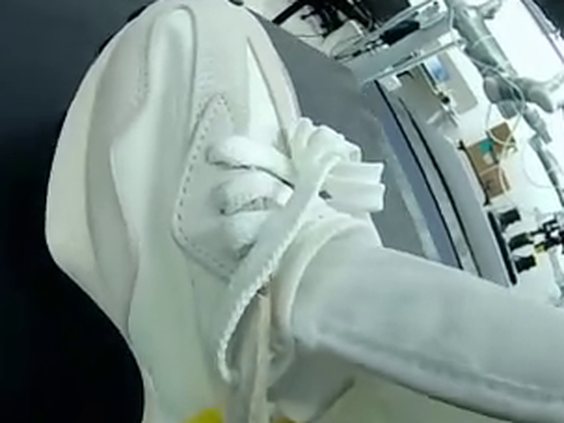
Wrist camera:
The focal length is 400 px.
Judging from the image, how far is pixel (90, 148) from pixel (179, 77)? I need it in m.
0.037 metres
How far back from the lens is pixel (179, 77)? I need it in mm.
115 millimetres
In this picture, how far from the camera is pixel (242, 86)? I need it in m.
0.119 metres
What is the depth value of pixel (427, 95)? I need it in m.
4.059 metres
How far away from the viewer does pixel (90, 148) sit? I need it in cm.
11.5 centimetres
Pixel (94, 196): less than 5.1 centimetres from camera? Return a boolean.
false
